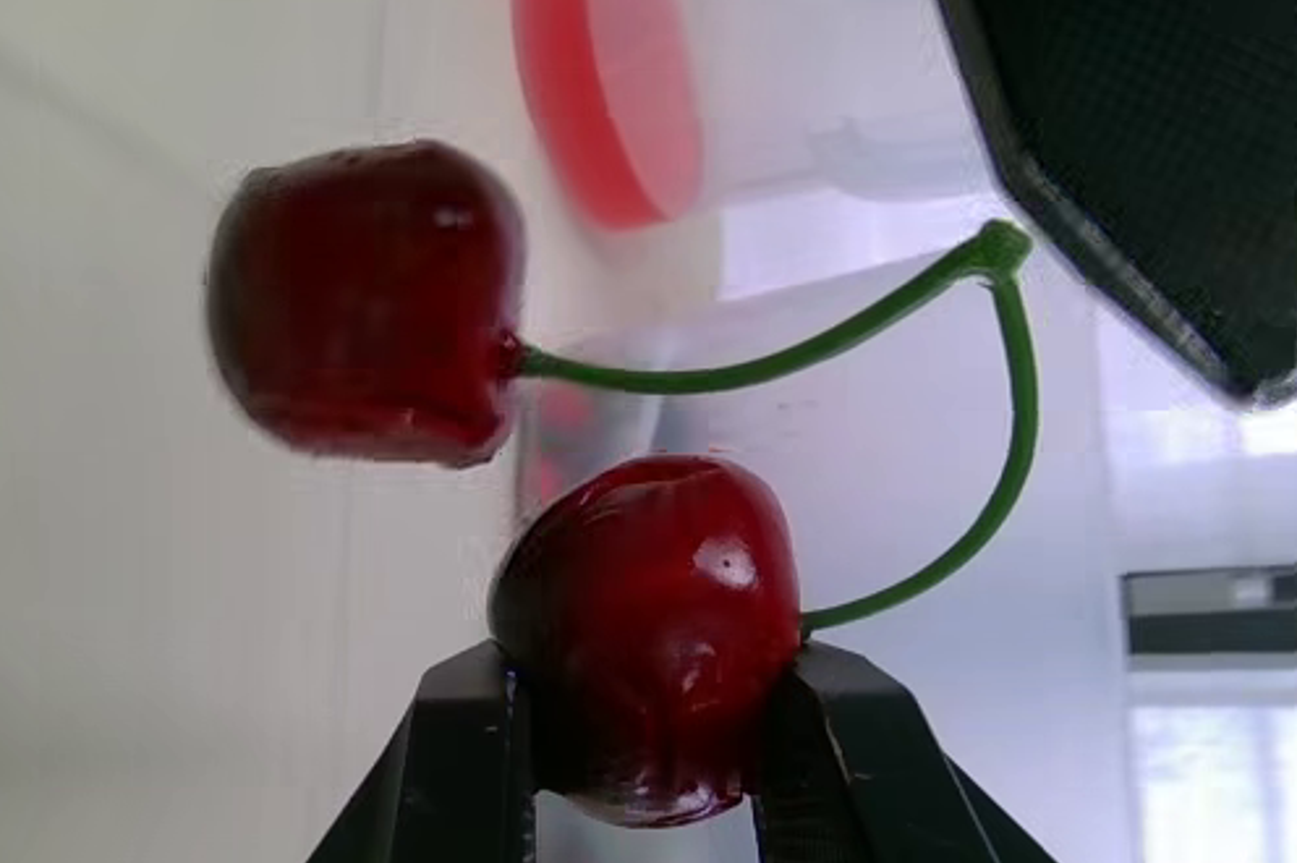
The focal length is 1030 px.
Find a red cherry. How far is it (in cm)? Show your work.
Pixel: (641, 605)
Edges: (606, 474), (714, 813)
Apparent size = √((714 − 606)² + (813 − 474)²) = 356 px
Real size ≈ 3.2 cm
Distance = focal length × real size ÷ apparent size = 1030 × 3.2 ÷ 356 = 9.3 cm
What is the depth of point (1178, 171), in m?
0.082
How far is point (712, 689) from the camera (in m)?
0.084
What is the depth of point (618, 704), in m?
0.085
